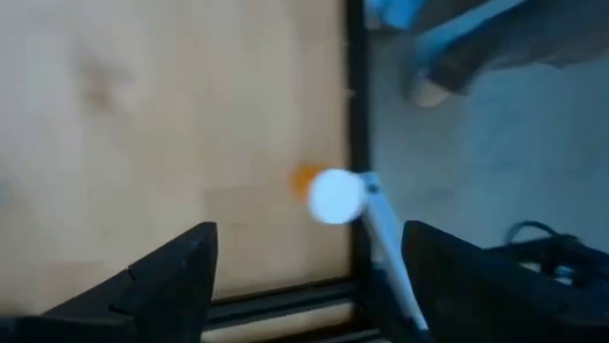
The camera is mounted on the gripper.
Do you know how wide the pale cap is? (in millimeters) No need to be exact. 50 mm.
